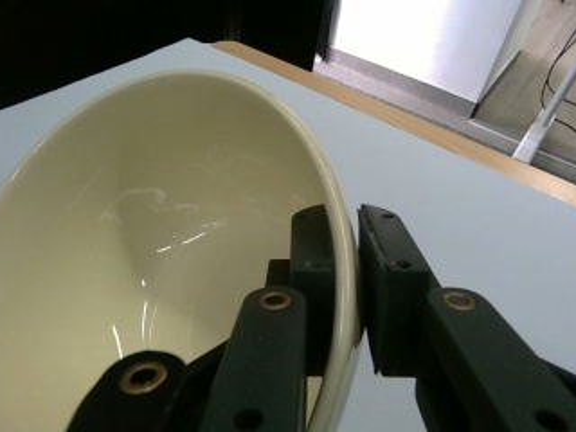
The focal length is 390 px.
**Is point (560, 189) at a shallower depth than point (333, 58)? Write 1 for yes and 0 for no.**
1

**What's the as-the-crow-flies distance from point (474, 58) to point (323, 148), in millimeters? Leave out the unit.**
1555

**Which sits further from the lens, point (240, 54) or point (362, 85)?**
point (362, 85)

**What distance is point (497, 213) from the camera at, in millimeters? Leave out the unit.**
314

